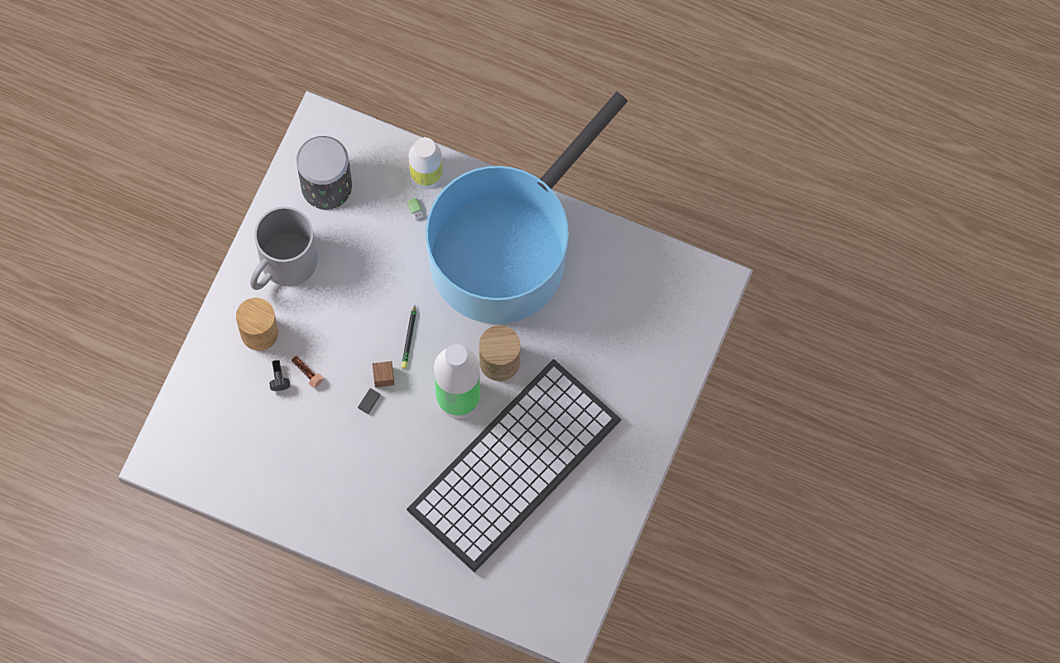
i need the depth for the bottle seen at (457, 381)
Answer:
3.93 meters
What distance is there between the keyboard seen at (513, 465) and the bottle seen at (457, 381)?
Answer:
0.18 meters
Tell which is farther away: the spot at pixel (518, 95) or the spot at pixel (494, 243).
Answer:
the spot at pixel (518, 95)
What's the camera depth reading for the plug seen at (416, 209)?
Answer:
4.16 meters
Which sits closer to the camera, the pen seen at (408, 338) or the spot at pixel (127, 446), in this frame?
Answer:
the pen seen at (408, 338)
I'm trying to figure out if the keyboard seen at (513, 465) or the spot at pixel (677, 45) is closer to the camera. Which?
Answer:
the keyboard seen at (513, 465)
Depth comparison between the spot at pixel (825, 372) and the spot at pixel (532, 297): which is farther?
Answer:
the spot at pixel (825, 372)
